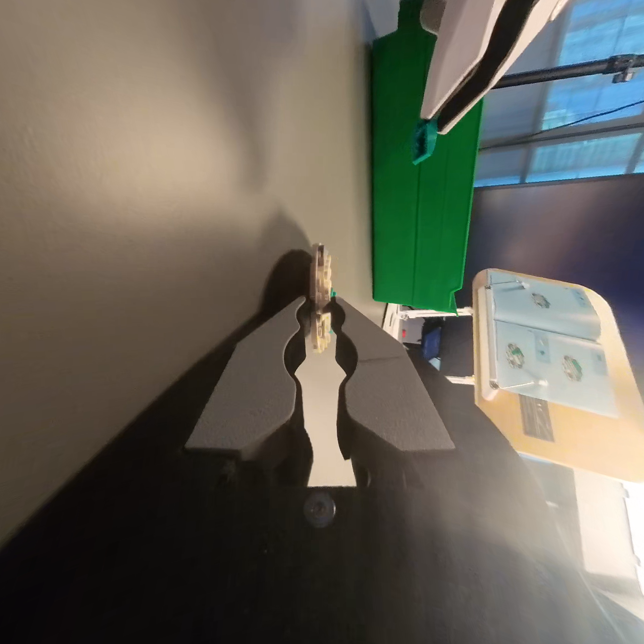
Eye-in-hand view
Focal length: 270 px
### From where this photo was taken, how far away is pixel (472, 162)? Use centimetres.
25.7 centimeters.

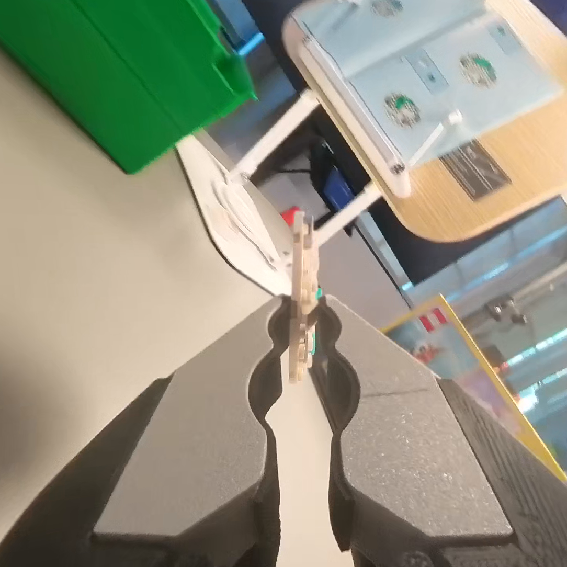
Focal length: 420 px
### From where this photo was taken, how far away is pixel (424, 228)? Use centimetres.
38.0 centimeters.

